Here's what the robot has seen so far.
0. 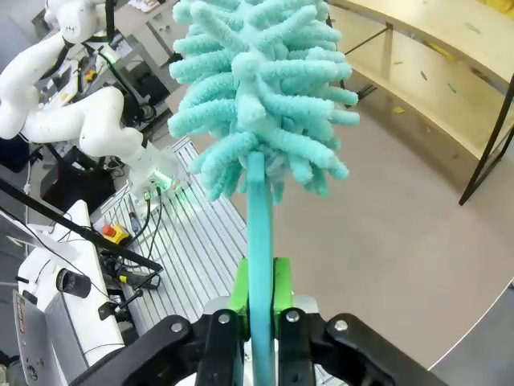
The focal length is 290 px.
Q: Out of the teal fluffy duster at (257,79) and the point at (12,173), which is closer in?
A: The teal fluffy duster at (257,79).
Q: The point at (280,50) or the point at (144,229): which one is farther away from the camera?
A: The point at (144,229).
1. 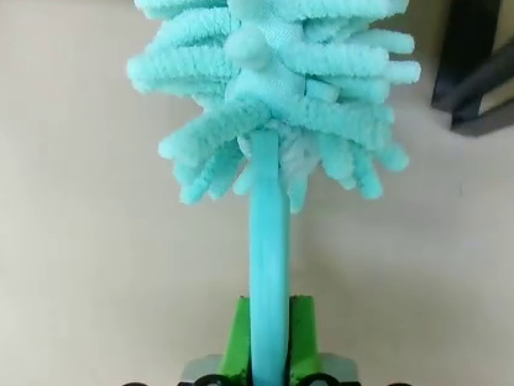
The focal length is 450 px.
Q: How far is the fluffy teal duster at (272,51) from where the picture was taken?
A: Approximately 9.6cm.
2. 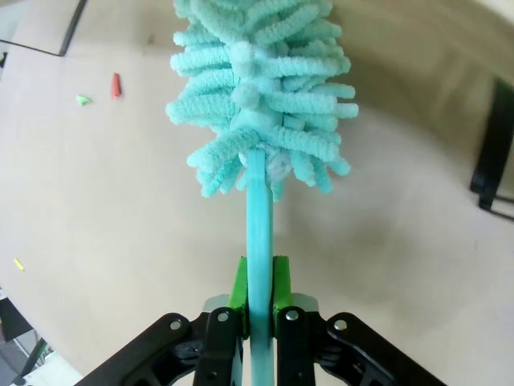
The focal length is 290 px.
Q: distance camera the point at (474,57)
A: Approximately 14.1cm.
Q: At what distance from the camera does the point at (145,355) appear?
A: Approximately 7.9cm.
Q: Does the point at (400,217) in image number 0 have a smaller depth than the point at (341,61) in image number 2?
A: No.
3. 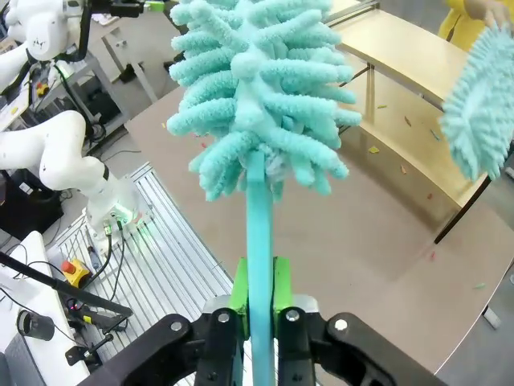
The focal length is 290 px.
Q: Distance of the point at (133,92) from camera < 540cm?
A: Yes.
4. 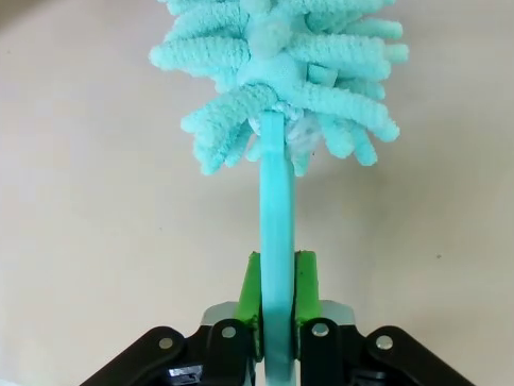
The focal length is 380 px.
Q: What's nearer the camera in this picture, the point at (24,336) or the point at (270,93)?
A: The point at (270,93).
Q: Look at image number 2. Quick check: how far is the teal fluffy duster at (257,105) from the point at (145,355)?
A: Approximately 9.0cm.
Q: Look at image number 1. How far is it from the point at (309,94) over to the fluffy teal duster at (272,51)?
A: Approximately 1.3cm.
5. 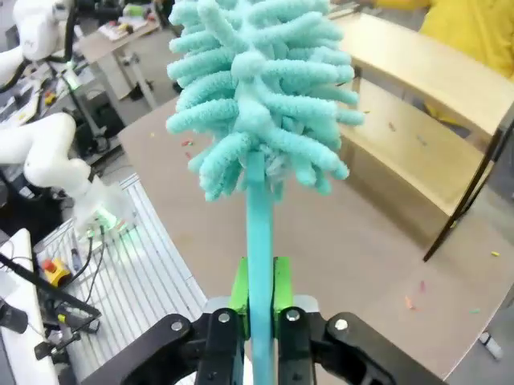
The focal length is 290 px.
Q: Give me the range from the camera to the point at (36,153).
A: Approximately 61.5cm.
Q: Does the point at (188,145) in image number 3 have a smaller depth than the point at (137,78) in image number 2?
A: No.
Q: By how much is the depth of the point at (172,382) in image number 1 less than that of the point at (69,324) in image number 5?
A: 47.7cm.
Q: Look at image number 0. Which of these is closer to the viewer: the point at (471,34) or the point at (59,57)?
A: The point at (471,34).
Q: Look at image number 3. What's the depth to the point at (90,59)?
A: Approximately 171.8cm.
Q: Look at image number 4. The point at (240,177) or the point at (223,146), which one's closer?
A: The point at (223,146).
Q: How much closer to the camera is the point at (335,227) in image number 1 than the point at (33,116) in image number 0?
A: 50.4cm.
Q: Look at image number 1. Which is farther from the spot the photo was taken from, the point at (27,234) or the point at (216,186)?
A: The point at (27,234).
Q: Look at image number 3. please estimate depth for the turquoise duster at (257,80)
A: Approximately 9.2cm.
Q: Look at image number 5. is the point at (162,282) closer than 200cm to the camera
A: Yes.
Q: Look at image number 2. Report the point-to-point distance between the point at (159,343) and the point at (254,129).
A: Approximately 8.0cm.
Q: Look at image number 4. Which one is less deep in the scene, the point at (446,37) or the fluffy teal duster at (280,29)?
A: The fluffy teal duster at (280,29).
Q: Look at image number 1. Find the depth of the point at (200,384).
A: Approximately 9.9cm.
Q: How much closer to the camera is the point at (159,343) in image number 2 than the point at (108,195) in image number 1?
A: 12.8cm.
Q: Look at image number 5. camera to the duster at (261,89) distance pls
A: Approximately 9.1cm.
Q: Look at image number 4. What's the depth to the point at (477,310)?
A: Approximately 24.3cm.
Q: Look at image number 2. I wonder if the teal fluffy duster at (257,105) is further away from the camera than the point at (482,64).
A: No.
